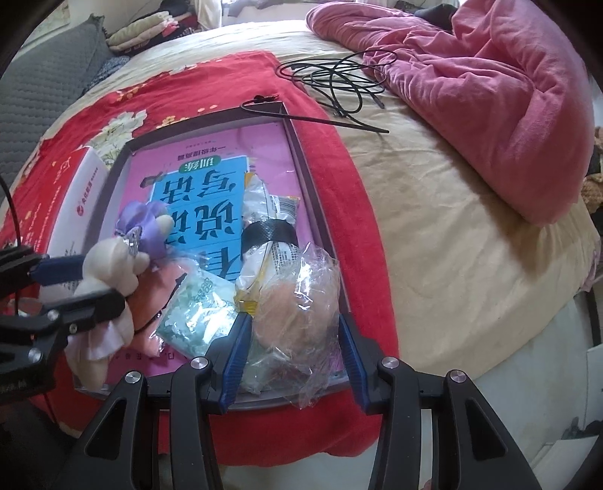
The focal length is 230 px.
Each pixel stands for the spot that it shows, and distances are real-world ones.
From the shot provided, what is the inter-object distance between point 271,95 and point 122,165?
25.6cm

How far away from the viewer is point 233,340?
0.304 ft

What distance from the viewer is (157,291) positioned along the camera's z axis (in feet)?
0.507

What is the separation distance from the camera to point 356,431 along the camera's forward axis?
0.134 meters

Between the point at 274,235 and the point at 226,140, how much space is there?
6.93 inches

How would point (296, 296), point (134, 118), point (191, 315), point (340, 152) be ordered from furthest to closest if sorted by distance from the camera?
point (134, 118) → point (340, 152) → point (191, 315) → point (296, 296)

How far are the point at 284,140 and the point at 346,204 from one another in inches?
4.74

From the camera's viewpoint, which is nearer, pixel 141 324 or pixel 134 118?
pixel 141 324

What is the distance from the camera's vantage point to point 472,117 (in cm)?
19.2

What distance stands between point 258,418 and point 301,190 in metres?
0.195

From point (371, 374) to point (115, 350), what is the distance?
134 mm

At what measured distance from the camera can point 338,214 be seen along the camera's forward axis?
190 millimetres

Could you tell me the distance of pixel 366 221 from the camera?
18.9 centimetres

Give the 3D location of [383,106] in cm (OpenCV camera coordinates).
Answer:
(14.9, -26.1, 31.9)

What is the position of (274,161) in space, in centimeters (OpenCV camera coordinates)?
(-2.3, -10.3, 23.2)

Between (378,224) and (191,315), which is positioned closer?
(191,315)

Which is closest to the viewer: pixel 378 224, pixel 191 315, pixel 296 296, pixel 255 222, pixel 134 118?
pixel 296 296

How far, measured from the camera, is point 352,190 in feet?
0.655

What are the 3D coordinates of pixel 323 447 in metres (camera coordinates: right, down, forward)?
(0.020, 0.142, 0.131)

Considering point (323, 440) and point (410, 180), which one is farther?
point (410, 180)

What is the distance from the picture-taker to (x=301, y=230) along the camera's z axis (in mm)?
194

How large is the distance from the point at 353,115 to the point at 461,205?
20.1cm

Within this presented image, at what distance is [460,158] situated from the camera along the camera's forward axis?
0.853 feet
